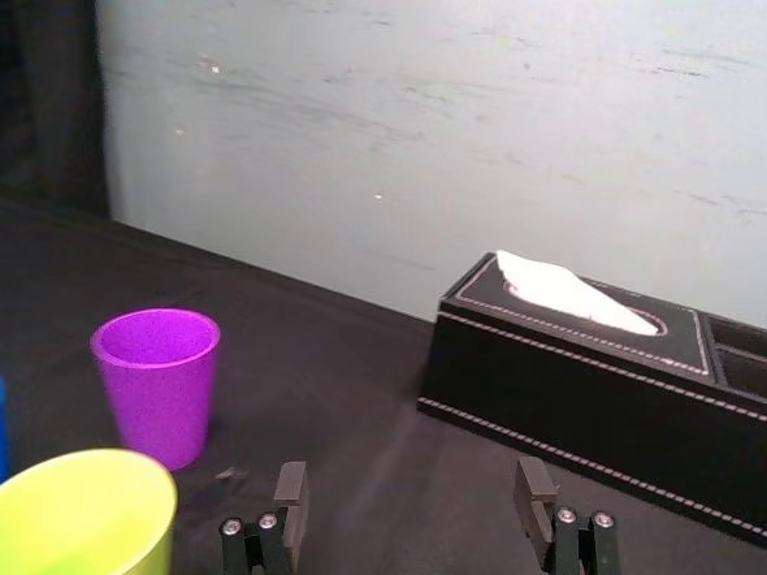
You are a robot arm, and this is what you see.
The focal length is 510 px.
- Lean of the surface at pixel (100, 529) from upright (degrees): 14°
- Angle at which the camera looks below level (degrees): 24°
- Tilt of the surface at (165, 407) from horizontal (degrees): 83°
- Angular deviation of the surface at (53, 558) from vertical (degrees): 14°
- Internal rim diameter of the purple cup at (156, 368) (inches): 2.5 inches
